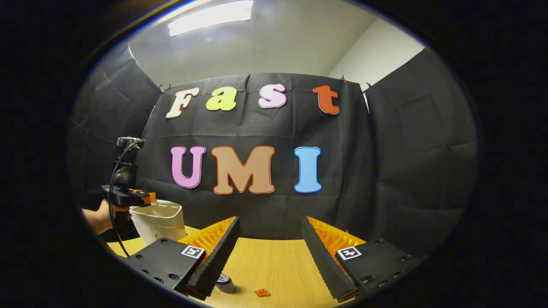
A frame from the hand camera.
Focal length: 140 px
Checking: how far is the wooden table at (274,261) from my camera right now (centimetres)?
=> 51.2 centimetres.
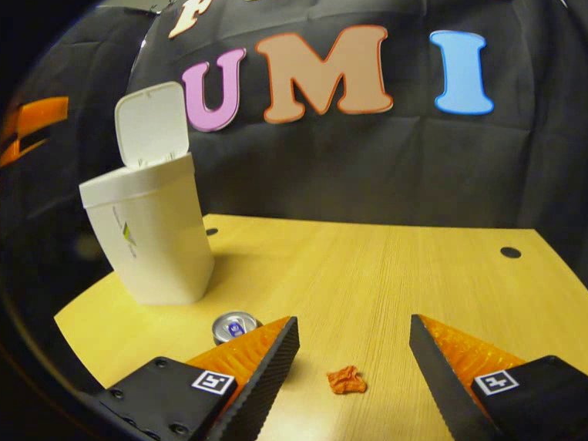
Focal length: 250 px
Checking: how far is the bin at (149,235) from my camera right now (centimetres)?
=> 36.8 centimetres.
